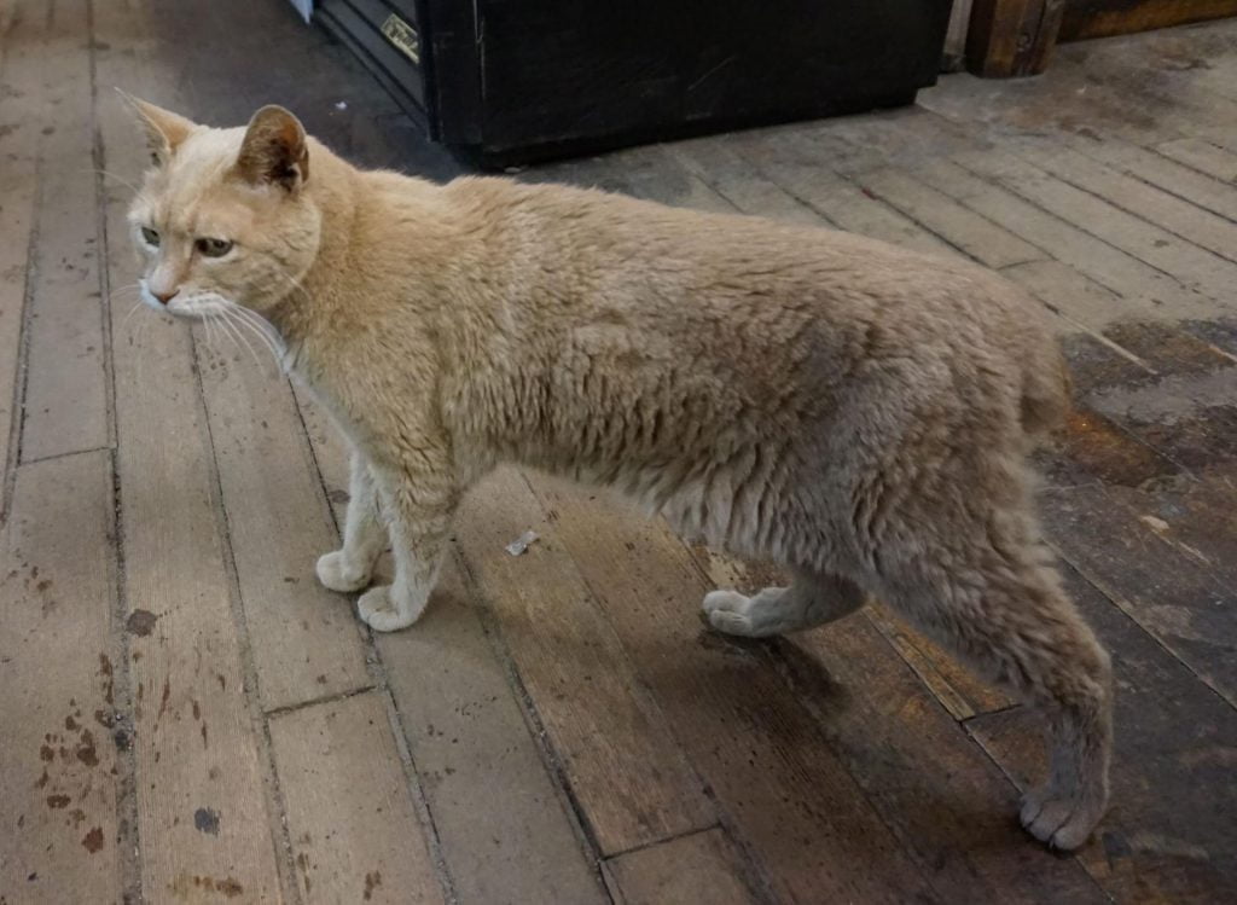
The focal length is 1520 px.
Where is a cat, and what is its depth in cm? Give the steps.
Location: (656, 390)
Edges: (144, 190), (1109, 665)
Apparent span = sqrt((1109 - 144)**2 + (665 - 190)**2) = 1076 px
Physical span ~ 48.0 cm
Depth = focal length * physical span / apparent span = 1520 * 48.0 / 1076 = 67.8 cm
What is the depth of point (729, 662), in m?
0.764
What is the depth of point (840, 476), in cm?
64.2
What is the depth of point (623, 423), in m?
0.689
